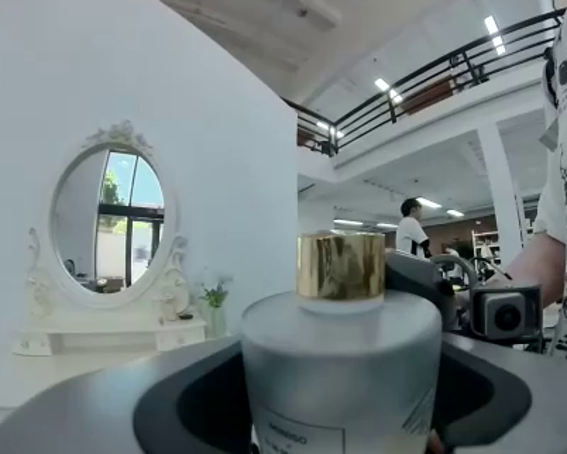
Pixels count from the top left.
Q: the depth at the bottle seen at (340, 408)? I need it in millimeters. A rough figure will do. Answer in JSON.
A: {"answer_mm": 56}
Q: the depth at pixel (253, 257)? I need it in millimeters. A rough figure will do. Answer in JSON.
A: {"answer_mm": 1048}
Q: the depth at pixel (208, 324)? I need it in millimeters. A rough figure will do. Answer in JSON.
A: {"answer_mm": 841}
